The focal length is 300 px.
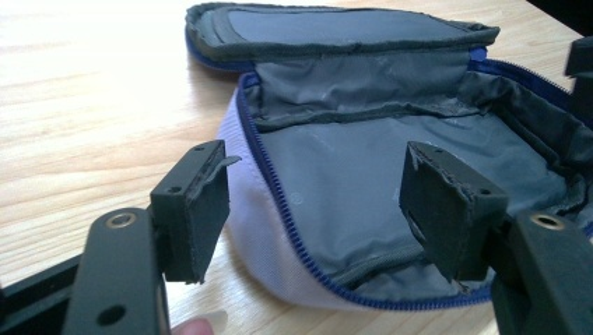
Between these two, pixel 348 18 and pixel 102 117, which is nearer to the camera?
pixel 102 117

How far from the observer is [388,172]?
0.173m

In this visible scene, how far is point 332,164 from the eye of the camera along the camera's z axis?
16.6 centimetres

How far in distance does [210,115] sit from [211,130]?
0.039 feet

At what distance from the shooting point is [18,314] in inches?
2.41

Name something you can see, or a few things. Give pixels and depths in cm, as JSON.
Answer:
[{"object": "pouch", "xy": [364, 159], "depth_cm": 17.5}]

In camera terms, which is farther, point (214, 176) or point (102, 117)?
point (102, 117)

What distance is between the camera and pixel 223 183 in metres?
0.100

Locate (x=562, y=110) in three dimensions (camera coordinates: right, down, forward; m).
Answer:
(0.171, -0.037, 0.193)

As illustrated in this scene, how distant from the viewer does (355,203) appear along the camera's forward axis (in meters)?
0.152

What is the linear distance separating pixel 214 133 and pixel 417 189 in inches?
4.83

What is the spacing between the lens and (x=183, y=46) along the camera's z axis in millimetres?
211

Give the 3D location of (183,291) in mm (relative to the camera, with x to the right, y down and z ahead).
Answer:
(-46, 51, 124)

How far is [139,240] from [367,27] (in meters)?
0.205

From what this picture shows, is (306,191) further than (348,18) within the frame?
No

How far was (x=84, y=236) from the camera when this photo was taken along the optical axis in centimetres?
12.8

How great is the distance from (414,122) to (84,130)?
7.73 inches

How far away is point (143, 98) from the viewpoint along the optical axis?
17.7cm
